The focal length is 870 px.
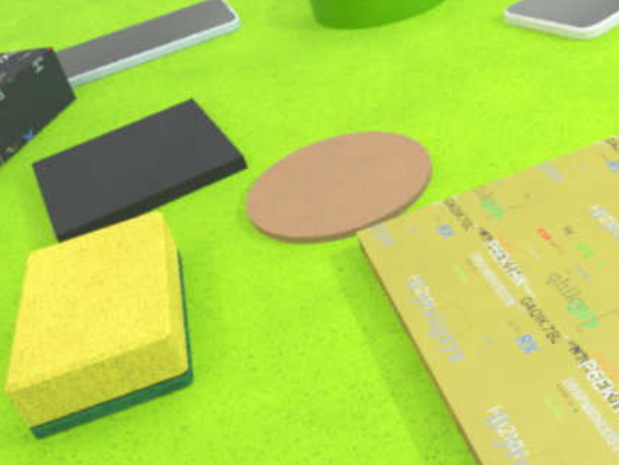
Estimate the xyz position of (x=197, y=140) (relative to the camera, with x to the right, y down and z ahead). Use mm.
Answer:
(-64, -53, 509)

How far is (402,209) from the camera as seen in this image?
15.86 inches

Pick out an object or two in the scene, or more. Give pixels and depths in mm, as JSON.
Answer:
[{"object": "phone", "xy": [147, 41], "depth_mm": 680}, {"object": "tile", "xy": [134, 169], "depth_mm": 499}]

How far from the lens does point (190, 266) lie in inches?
16.43

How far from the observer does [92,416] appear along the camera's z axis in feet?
1.127

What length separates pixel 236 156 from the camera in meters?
0.479

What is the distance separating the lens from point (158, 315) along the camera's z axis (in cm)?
34.1

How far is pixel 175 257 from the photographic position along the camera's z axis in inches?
15.97

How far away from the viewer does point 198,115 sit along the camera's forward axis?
53.8 centimetres

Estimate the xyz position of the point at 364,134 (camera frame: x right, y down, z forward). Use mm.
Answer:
(30, -53, 469)

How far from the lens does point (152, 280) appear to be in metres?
0.363
